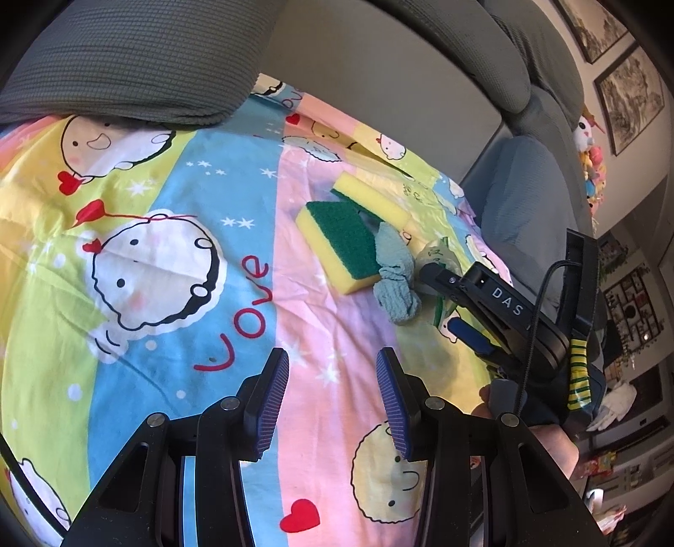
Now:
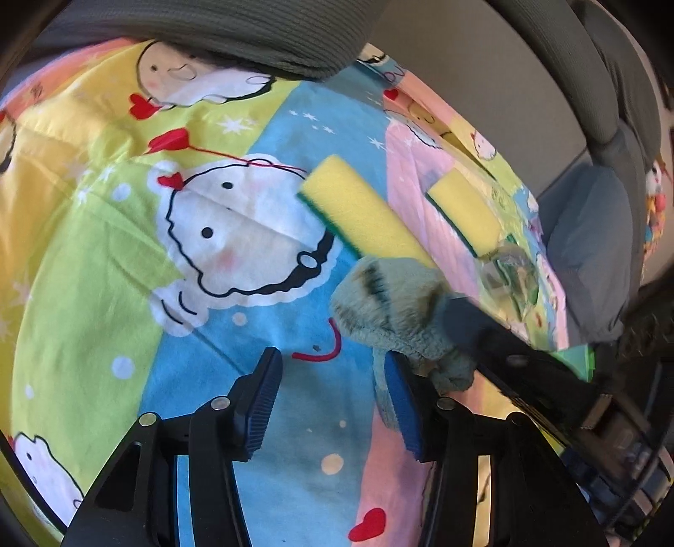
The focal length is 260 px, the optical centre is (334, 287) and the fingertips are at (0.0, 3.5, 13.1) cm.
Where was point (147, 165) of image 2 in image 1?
[74, 236]
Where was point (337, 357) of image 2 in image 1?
[231, 366]
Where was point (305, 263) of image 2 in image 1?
[197, 293]
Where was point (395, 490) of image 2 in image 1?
[319, 481]
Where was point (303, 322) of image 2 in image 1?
[199, 340]
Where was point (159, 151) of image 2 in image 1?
[83, 223]
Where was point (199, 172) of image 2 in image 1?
[113, 235]
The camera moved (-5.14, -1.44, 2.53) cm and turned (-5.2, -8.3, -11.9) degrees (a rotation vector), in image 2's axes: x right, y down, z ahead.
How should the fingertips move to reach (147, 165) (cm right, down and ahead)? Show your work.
Match in image 1: (74, 236)
Lens distortion: too large to triangulate
Depth by eye ≈ 11.1 cm
Right of the camera ≈ -11.0 cm
Down from the camera ≈ -7.2 cm
From the fingertips = (right, down, depth) - fingertips = (-11.0, -7.2, 11.1) - (0.0, 3.5, 13.1) = (-11.0, -10.7, -2.0) cm
If I closed now, would that point be between the fingertips? no
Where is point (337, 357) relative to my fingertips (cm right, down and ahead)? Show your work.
Match in image 1: (231, 366)
Lens distortion: too large to triangulate
Depth by eye ≈ 13.7 cm
Right of the camera = (x - centre x) · depth / focal length = (337 - 334) · 13.7 / 260 = 0.2 cm
Down from the camera = (y - centre y) · depth / focal length = (357 - 287) · 13.7 / 260 = 3.7 cm
From the fingertips = (right, down, depth) - fingertips = (0.2, 3.7, 13.7) - (0.0, 3.5, 13.1) = (0.2, 0.2, 0.6) cm
If I closed now, would that point be between the fingertips? maybe
